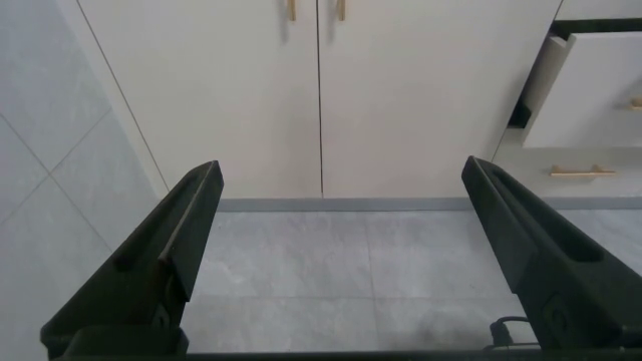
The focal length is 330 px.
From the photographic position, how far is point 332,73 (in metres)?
0.626

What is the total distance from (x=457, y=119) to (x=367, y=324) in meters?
0.504

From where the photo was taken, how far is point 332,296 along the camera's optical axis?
0.801 metres

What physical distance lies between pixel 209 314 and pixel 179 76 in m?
0.545

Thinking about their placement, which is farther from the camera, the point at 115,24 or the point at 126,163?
the point at 126,163

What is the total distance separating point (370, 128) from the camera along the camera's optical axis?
2.370 feet

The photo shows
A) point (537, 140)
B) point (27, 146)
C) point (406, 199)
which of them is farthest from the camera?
point (406, 199)

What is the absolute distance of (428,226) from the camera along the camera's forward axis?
0.950 metres

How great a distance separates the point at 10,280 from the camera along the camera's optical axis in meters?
0.442

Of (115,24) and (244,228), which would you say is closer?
(115,24)

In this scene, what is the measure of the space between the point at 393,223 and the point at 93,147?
76.8 centimetres

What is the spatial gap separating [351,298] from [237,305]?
0.282 metres

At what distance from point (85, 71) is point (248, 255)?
0.567 metres

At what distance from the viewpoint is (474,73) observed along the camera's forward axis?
626 mm

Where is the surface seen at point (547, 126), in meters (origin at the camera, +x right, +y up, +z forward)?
(0.458, 0.115, 0.646)

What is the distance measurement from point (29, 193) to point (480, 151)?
2.866 ft

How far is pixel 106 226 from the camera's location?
649 mm

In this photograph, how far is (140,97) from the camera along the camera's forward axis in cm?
66.0

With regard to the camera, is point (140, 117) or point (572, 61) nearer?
point (572, 61)

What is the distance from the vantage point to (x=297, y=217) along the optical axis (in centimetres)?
100.9

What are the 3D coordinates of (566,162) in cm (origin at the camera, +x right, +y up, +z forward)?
(61.3, 5.1, 79.6)

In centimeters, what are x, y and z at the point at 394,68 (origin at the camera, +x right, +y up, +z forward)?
(14.2, 22.1, 61.9)

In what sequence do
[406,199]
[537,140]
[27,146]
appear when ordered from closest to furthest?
[27,146]
[537,140]
[406,199]
